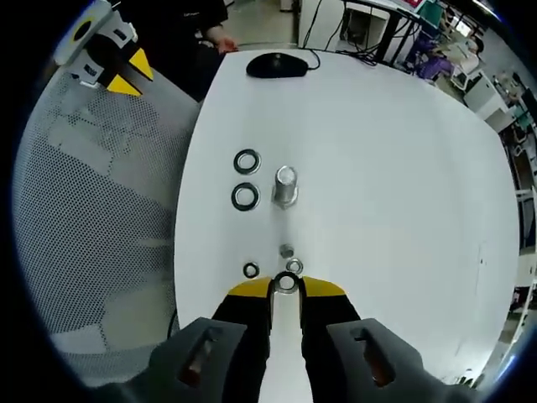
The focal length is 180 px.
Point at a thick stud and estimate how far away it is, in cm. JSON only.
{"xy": [285, 186], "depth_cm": 14.9}
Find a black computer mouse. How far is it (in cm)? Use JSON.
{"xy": [276, 65], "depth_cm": 24.4}
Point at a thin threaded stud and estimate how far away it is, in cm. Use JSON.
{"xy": [286, 251], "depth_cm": 19.4}
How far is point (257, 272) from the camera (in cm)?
19.0
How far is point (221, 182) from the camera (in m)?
0.217
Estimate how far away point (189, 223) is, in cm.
20.5
